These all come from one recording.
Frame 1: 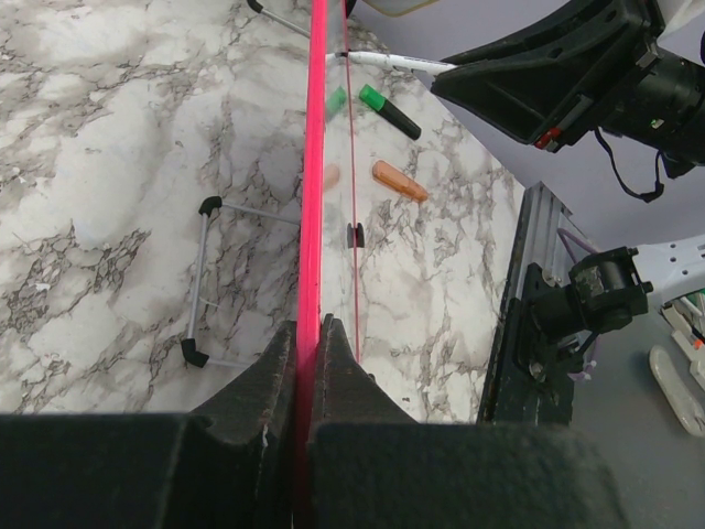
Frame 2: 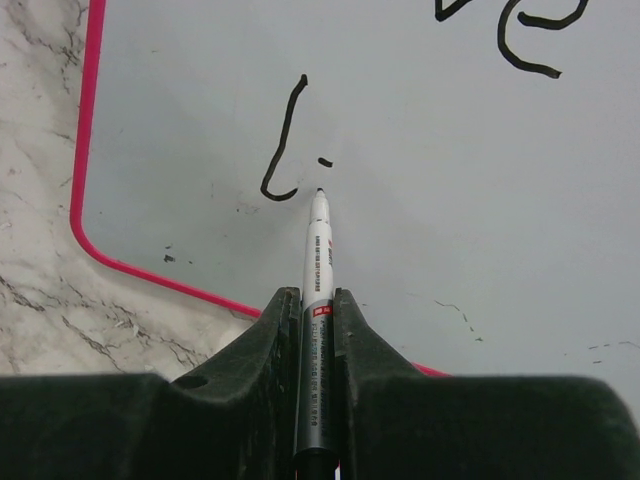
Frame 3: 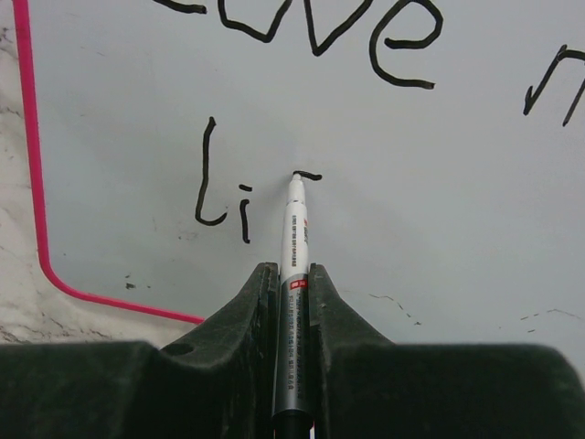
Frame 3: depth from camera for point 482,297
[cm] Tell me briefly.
Measured from the camera, point 482,297 is 23.6cm away.
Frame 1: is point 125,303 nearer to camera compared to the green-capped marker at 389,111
Yes.
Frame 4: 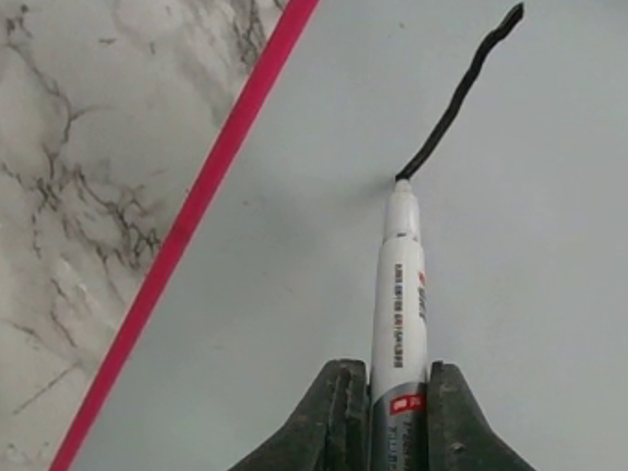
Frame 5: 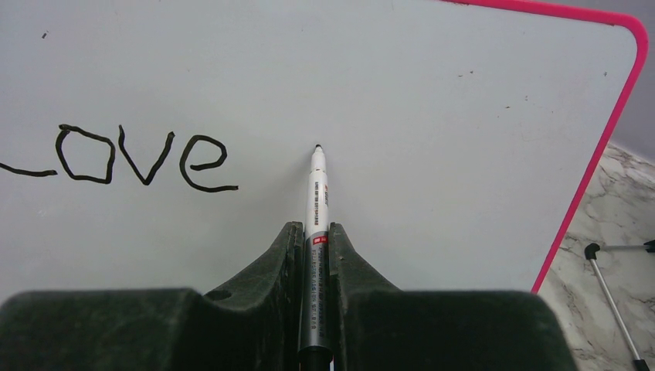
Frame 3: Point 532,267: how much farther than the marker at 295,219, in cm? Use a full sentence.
The offset in depth of point 532,267 relative to the marker at 295,219 is 6.2cm.
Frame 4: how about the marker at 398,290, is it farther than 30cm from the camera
No.
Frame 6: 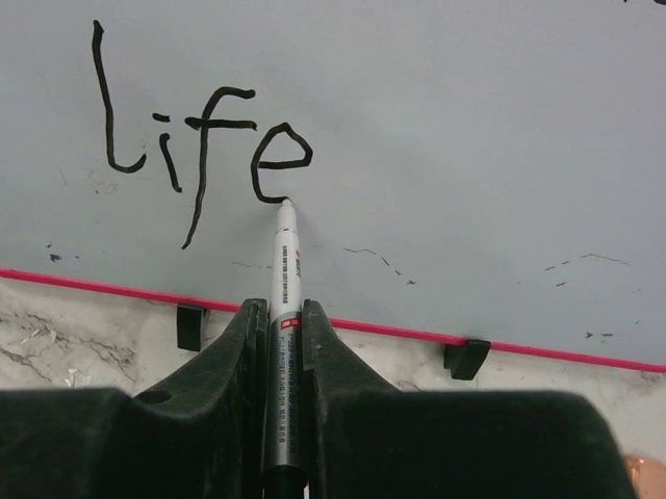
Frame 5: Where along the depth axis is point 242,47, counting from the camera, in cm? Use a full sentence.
As far as I can tell, point 242,47 is 17.4cm from the camera.
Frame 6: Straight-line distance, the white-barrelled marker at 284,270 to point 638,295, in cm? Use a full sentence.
Going straight from the white-barrelled marker at 284,270 to point 638,295 covers 19.3cm.
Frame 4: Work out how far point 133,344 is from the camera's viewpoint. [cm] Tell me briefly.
Point 133,344 has a depth from the camera of 24.0cm.
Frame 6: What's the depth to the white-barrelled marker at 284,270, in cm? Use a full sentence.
The distance from the camera to the white-barrelled marker at 284,270 is 14.9cm.
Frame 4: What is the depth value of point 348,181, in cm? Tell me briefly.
Point 348,181 has a depth from the camera of 20.9cm.
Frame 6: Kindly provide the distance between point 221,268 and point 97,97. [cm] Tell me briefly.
Between point 221,268 and point 97,97, the distance is 9.7cm.
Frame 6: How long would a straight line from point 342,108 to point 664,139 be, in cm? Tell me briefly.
Measured point to point, point 342,108 and point 664,139 are 12.8cm apart.
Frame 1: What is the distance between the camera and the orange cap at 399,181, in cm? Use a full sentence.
The estimated depth of the orange cap at 399,181 from the camera is 60.6cm.
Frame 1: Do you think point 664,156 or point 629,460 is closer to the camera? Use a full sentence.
The nearer to the camera, of point 664,156 and point 629,460, is point 664,156.
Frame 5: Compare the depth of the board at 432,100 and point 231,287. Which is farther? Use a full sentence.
Measured from the camera, the farther of the board at 432,100 and point 231,287 is the board at 432,100.
